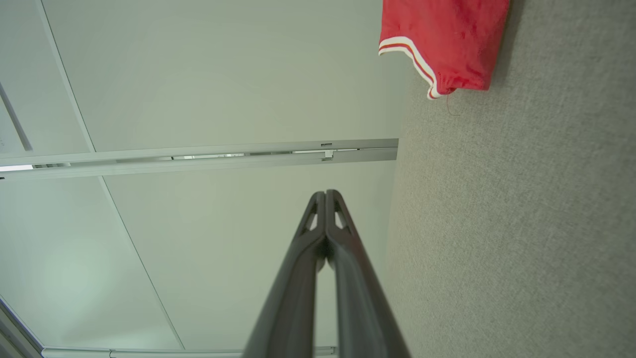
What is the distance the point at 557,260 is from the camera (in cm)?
13.1

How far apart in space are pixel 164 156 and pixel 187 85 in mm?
161

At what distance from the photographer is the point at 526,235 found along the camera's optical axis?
15.1 centimetres

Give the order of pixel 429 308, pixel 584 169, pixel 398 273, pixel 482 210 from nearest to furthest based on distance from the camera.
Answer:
pixel 584 169, pixel 482 210, pixel 429 308, pixel 398 273

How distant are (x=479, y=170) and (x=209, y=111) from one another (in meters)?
0.473

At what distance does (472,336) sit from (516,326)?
6.3 cm

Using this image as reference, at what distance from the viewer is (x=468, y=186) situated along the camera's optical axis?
8.01 inches

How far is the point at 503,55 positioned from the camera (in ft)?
0.514

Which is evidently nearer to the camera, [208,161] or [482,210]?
[482,210]

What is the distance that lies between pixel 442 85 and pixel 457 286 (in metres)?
0.182

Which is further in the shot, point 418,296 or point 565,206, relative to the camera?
point 418,296

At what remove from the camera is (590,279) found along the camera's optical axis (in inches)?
4.52

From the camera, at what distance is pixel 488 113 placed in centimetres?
17.6

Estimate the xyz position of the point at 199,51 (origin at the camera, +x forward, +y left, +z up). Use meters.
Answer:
(0.469, 0.228, 0.243)

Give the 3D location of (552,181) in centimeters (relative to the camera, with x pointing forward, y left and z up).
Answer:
(13.1, -13.1, -0.2)

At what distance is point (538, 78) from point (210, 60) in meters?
0.506

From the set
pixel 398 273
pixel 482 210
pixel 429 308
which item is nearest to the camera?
pixel 482 210

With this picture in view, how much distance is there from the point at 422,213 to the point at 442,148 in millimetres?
91

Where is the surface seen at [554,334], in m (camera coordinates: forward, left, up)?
(0.135, -0.139, -0.092)

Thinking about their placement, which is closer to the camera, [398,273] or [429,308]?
[429,308]

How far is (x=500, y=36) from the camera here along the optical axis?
143 mm

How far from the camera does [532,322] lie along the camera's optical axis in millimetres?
149

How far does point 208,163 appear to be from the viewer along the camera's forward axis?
52.9cm
